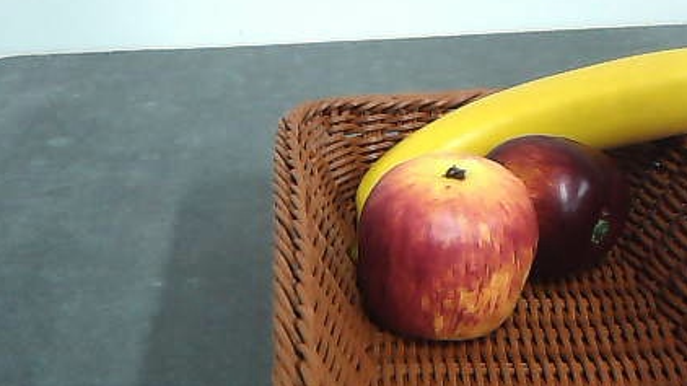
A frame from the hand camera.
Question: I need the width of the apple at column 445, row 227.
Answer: roughly 2.6 inches

